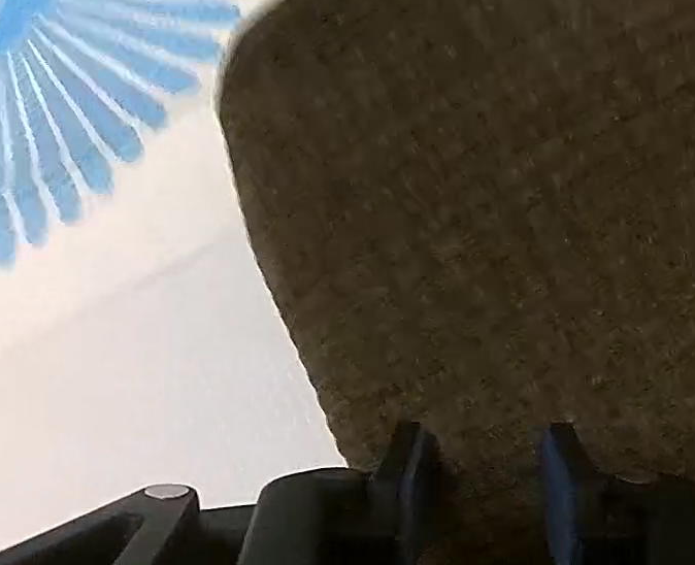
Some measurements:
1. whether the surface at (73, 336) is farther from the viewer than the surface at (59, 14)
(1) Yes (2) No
2
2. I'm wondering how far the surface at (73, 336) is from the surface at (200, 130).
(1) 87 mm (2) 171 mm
1
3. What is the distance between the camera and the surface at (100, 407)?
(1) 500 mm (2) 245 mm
2
